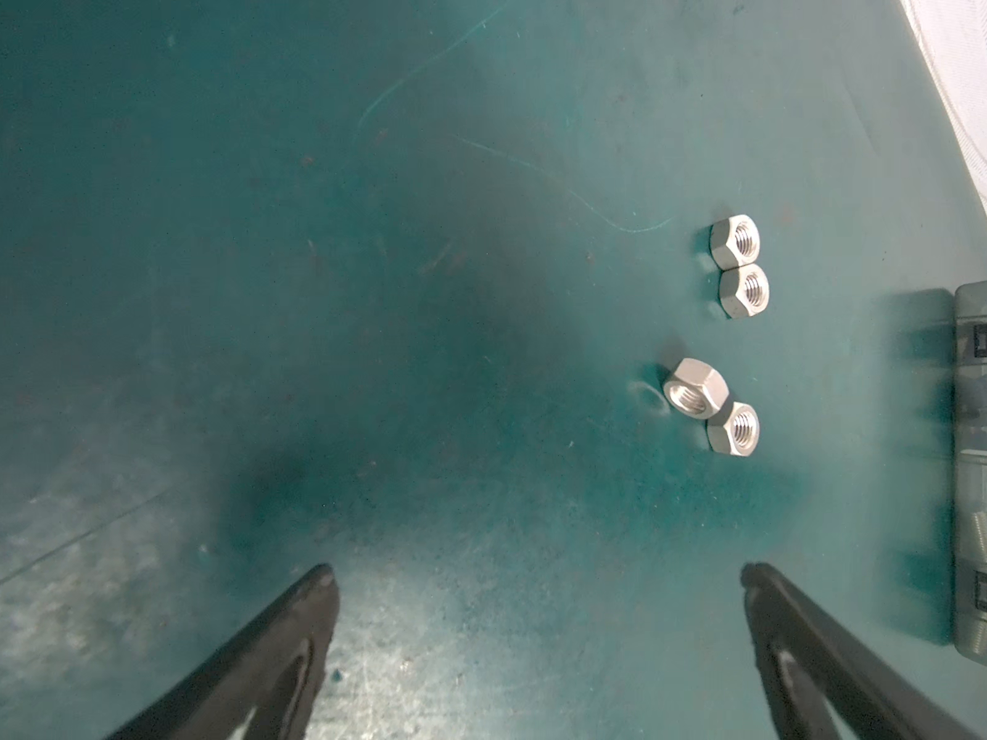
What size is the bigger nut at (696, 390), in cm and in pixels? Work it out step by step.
Physical span ≈ 2.3 cm
Opposite edges: (681, 411), (713, 368)
Apparent span = √((713 - 681)² + (411 - 368)²) = 54 px
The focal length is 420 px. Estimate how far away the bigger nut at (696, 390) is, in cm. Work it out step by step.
Depth = focal length × physical span / apparent span = 420 × 2.3 / 54 = 17.9 cm
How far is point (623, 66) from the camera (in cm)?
18.6
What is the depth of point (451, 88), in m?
0.145
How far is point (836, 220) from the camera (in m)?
0.273
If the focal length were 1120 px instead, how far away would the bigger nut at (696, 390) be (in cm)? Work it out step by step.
Depth = focal length × physical span / apparent span = 1120 × 2.3 / 54 = 47.7 cm
